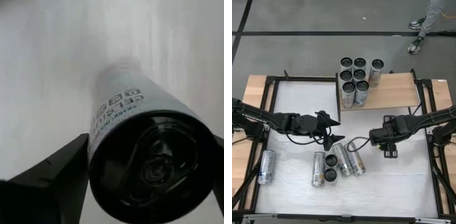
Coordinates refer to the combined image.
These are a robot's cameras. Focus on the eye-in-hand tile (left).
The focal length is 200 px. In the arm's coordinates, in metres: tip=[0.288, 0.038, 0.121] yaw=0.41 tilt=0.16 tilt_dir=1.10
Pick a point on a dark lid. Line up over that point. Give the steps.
Dark lid: at (149, 169)
Spot straight below the gripper: (147, 146)
Gap right in the picture ≈ -0.004 m
Gap up in the picture ≈ 0.001 m
Picture right, in the arm's axes = (cos(yaw), sin(yaw)) = (cos(0.41), sin(0.41)) = (0.917, 0.399)
Picture up, in the arm's axes = (-sin(yaw), cos(yaw)) = (-0.399, 0.917)
Move = gap right × picture right + gap up × picture up = -0.004 × (0.917, 0.399) + 0.001 × (-0.399, 0.917) = (-0.004, -0.001) m
New position = tip + move = (0.288, 0.038) + (-0.004, -0.001) = (0.284, 0.037) m
Length of the move = √((-0.004)² + (-0.001)²) = 0.004 m
Lined up already (within 0.02 m)? 0.004 < 0.02, so yes
